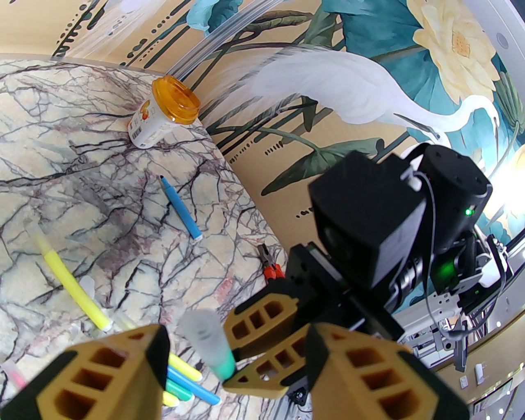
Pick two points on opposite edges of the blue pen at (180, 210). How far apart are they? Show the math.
Actual span: about 12.1 cm
Opposite edges: (160, 176), (199, 240)
Span in the image = sqrt((199 - 160)^2 + (240 - 176)^2) = 75 px
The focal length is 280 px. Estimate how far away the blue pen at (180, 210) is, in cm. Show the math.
Distance from the camera = focal length * actual span / span in the image = 280 * 12.1 / 75 = 45.2 cm
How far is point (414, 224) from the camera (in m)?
0.092
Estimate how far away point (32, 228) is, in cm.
21.9
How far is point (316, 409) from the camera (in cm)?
6.9
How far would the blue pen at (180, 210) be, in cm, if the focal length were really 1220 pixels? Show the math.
Distance from the camera = focal length * actual span / span in the image = 1220 * 12.1 / 75 = 196.8 cm
